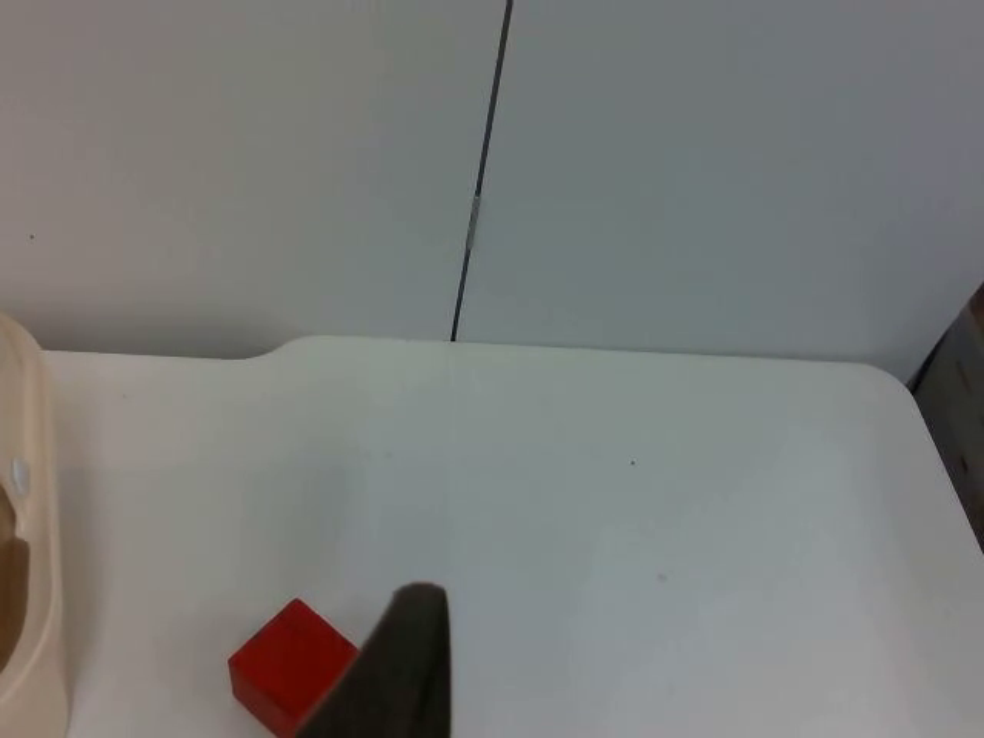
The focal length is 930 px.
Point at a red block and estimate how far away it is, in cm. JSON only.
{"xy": [291, 664], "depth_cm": 49.5}
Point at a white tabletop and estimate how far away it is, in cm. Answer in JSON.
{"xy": [644, 523], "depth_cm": 64.5}
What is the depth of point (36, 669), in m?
0.397
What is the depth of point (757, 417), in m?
0.726
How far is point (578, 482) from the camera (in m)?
0.661
